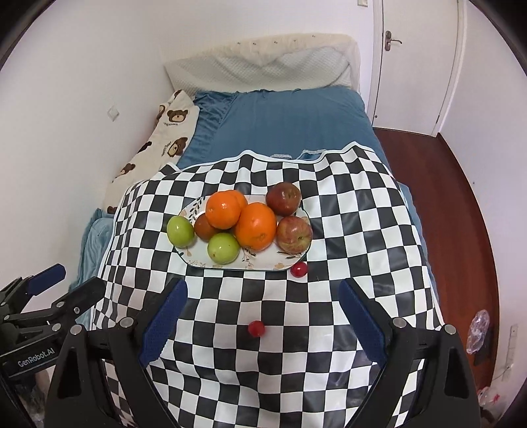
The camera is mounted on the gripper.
In a left-right mirrored copy of the photo, which side of the red apple near 293,230 is the green apple near 180,230 on, right or left? right
Working rightmost-first in the camera view, which should be grasped before the other, the red apple near 293,230 or the green apple near 180,230? the red apple
